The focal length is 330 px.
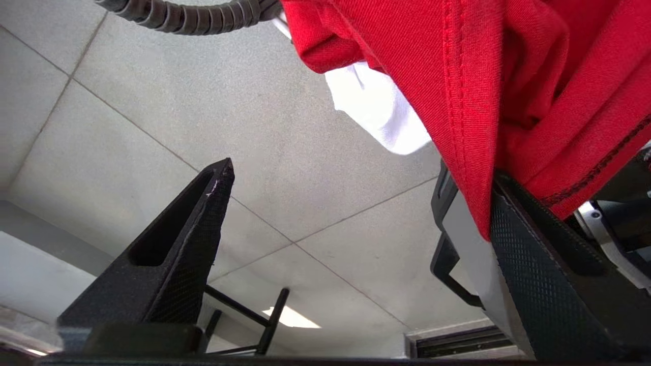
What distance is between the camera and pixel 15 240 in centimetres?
98.3

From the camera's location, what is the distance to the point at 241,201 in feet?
2.780

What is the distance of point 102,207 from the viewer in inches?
36.59

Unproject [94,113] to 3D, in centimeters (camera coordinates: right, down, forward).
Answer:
(-49.8, -15.4, 70.1)

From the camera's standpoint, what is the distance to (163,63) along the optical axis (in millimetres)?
610

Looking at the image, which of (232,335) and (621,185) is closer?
(621,185)

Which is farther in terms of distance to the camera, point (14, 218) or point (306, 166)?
point (14, 218)

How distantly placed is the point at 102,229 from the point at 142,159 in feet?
1.304

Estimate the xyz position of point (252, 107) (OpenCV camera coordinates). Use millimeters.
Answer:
(-152, -156, 658)

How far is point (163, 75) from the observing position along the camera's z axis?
62.8cm

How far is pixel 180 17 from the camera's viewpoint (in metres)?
0.155

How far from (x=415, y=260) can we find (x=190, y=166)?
2.171ft

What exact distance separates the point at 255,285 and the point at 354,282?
0.337 meters

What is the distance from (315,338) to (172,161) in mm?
1004

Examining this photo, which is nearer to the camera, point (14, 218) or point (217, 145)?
point (217, 145)

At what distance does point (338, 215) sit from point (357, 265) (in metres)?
0.226

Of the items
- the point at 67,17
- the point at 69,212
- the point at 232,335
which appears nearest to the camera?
the point at 67,17

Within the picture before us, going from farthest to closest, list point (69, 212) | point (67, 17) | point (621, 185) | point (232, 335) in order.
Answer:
point (232, 335) → point (69, 212) → point (67, 17) → point (621, 185)

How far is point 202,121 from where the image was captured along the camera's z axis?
691 mm

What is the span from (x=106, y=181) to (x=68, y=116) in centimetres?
19.4

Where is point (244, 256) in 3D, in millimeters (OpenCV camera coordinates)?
(-256, 215, 1015)

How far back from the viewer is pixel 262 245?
97.1cm

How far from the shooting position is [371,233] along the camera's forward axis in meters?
0.890
